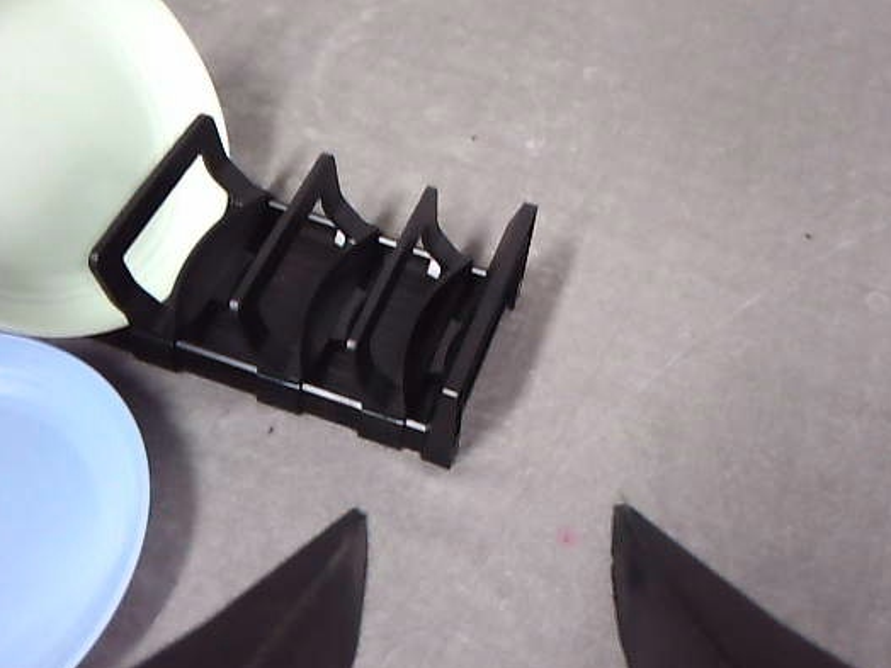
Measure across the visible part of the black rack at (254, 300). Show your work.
Actual span ~ 18.0 cm
Edges: (124, 205), (490, 336)
Span in the image = sqrt((490 - 124)**2 + (336 - 205)**2) = 389 px
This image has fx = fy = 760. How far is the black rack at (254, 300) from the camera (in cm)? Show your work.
Distance from the camera = focal length * actual span / span in the image = 760 * 18.0 / 389 = 35.2 cm
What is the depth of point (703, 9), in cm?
60.0
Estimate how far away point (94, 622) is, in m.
0.319
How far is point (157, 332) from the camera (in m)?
0.386
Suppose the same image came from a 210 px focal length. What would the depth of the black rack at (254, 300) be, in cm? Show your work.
Distance from the camera = focal length * actual span / span in the image = 210 * 18.0 / 389 = 9.7 cm
